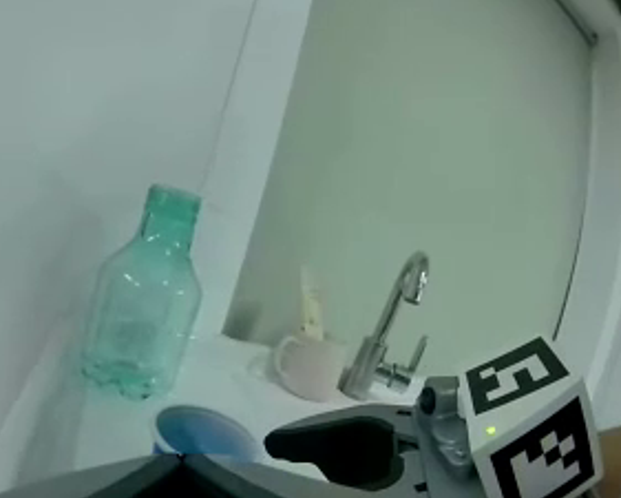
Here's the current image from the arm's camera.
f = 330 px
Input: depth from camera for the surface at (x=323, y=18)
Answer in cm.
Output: 77.3 centimetres
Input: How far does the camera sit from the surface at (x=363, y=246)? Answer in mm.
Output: 826 millimetres
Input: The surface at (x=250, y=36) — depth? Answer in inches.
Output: 20.4 inches
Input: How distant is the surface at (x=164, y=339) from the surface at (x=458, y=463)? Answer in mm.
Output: 303 millimetres
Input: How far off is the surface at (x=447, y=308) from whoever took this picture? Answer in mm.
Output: 985 millimetres
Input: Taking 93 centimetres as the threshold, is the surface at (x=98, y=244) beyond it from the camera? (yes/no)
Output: no
